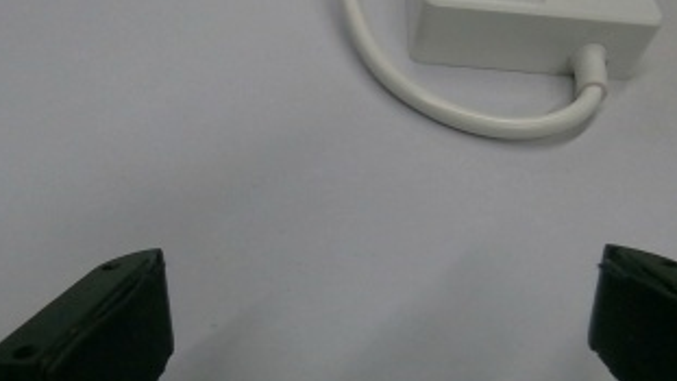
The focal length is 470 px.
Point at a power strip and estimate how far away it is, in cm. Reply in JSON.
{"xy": [512, 25], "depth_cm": 16.7}
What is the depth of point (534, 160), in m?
0.158
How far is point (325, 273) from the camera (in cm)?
13.1
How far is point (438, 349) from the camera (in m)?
0.121
